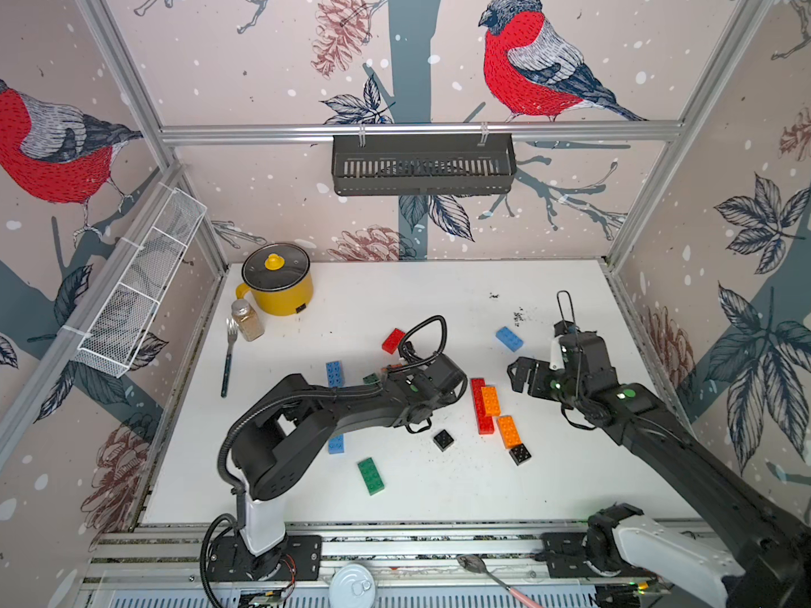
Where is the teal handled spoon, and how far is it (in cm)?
(231, 328), 107.5 cm
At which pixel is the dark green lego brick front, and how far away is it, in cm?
(374, 482), 82.2 cm
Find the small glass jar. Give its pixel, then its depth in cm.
(250, 324), 101.6 cm
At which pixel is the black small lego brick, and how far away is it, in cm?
(443, 438), 87.0 cm
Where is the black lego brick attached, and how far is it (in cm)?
(520, 453), 85.1 cm
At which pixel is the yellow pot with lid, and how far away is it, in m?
(277, 284), 1.017 m
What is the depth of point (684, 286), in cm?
93.3
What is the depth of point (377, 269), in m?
1.26
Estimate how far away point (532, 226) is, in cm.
119.3
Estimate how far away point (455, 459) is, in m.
0.86
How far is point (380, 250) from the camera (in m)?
1.25
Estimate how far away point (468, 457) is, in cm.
86.5
